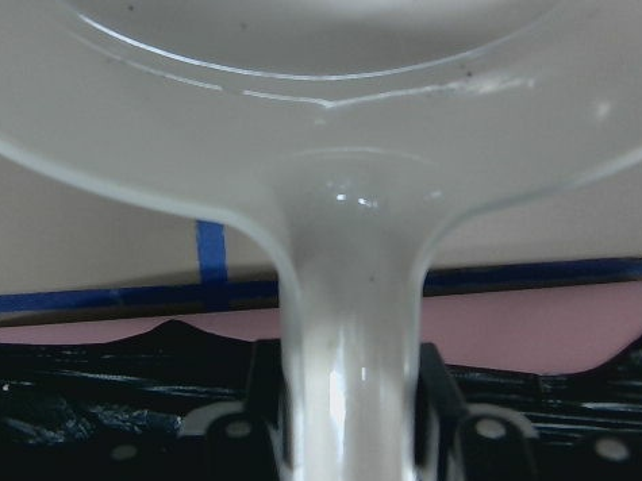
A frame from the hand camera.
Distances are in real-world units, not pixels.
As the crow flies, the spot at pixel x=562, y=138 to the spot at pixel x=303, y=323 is 8.0 cm.
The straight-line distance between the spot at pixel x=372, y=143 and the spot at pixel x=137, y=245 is 11.4 cm.
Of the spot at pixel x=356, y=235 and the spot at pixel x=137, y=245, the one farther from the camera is the spot at pixel x=137, y=245.
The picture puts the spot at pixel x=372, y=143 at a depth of 17.2 cm.
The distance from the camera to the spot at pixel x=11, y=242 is 23.4 cm.
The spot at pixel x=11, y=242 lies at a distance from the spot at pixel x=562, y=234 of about 21.8 cm.
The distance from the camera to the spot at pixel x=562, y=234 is 26.4 cm.
